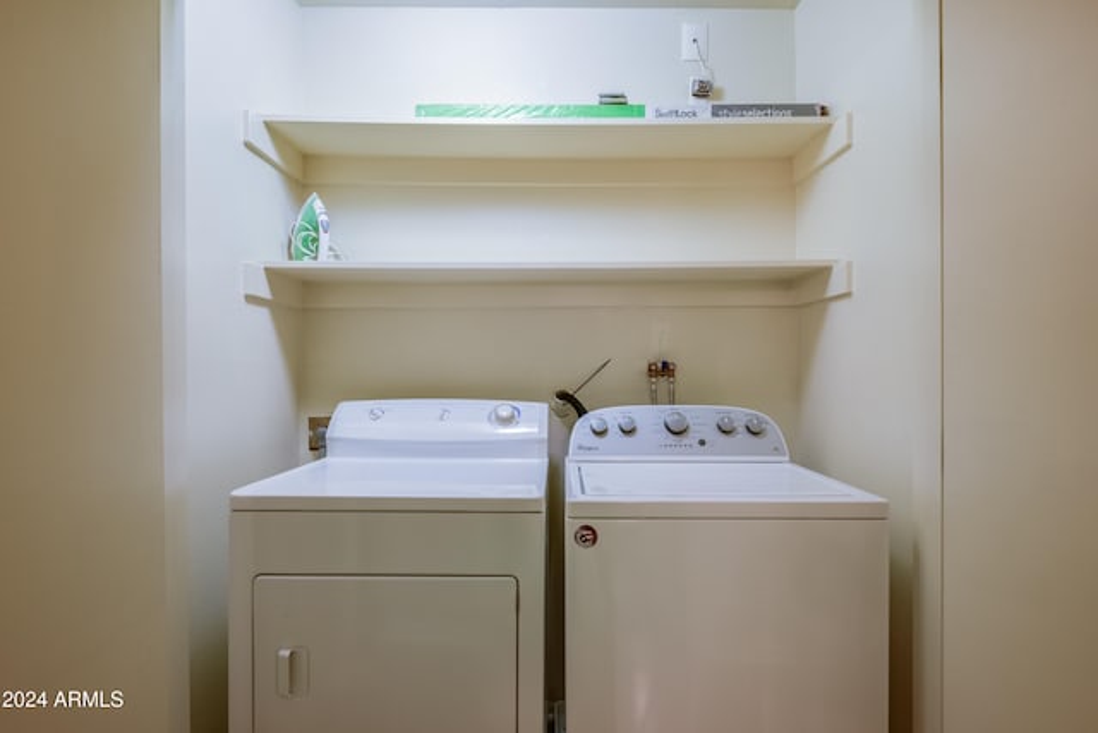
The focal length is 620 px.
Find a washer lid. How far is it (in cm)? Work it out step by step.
Position in the image: (714, 490)
Edges: (570, 486), (886, 503)
Span in the image = √((886 - 570)² + (503 - 486)²) = 316 px
Real span ≈ 68.5 cm
Distance = focal length · real span / span in the image = 620 · 68.5 / 316 = 134.4 cm
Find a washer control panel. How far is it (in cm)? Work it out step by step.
Position in the image: (678, 433)
Edges: (572, 431), (784, 438)
Span in the image = √((784 - 572)² + (438 - 431)²) = 212 px
Real span ≈ 60.1 cm
Distance = focal length · real span / span in the image = 620 · 60.1 / 212 = 175.8 cm
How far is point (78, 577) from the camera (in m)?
1.203
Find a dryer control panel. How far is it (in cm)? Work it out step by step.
Position in the image: (438, 430)
Edges: (328, 430), (548, 428)
Span in the image = √((548 - 328)² + (430 - 428)²) = 220 px
Real span ≈ 62.9 cm
Distance = focal length · real span / span in the image = 620 · 62.9 / 220 = 177.3 cm
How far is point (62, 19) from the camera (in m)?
1.198
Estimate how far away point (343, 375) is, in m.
2.003
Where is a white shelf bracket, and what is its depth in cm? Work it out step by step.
Position in the image: (824, 148)
Edges: (793, 177), (853, 121)
Span in the image = √((853 - 793)² + (177 - 121)²) = 82 px
Real span ≈ 23.3 cm
Distance = focal length · real span / span in the image = 620 · 23.3 / 82 = 176.2 cm
